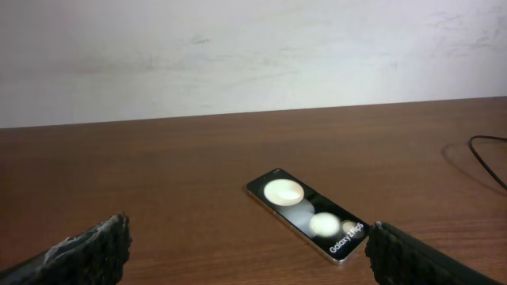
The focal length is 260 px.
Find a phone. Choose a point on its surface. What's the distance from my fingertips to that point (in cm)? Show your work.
Where the fingertips would meet: pixel (251, 234), depth ≈ 9.5 cm
Phone: pixel (331, 229), depth ≈ 30.7 cm
Ahead = object depth - fingertip depth = 30.7 - 9.5 = 21.2 cm
Right of the fingertips ≈ 9.4 cm
Down from the fingertips ≈ 6.9 cm
Straight-line distance = √(ahead² + right² + down²) = √(21.2² + 9.4² + 6.9²) = 24.2 cm
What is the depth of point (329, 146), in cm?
48.0
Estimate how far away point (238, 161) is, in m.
0.449
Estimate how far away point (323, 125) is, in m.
0.560
